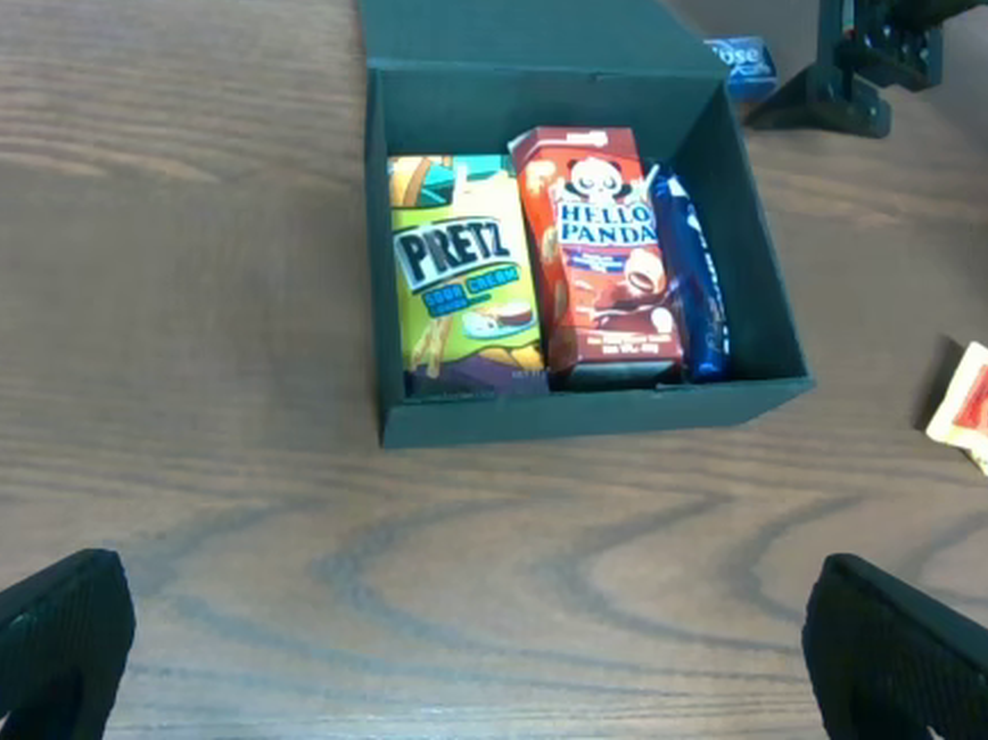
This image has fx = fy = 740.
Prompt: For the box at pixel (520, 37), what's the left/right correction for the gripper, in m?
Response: right by 0.032 m

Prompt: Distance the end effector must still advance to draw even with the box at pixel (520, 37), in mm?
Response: 375 mm

